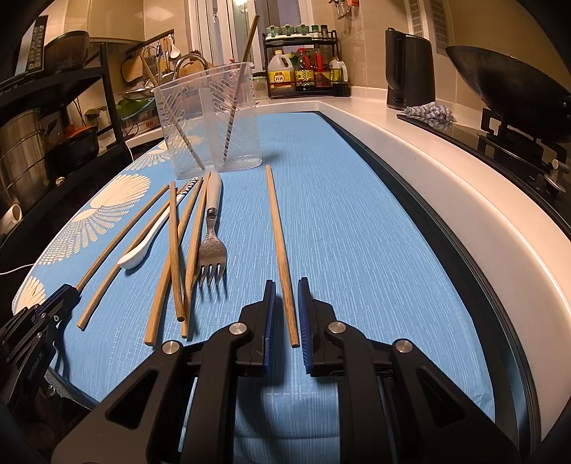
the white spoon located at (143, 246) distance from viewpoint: 0.165 meters
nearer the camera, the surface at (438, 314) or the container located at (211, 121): the surface at (438, 314)
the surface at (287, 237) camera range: 0.172 meters
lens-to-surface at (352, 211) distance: 0.191 meters
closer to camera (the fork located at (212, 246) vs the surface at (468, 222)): the surface at (468, 222)
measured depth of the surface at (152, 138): 0.707 meters
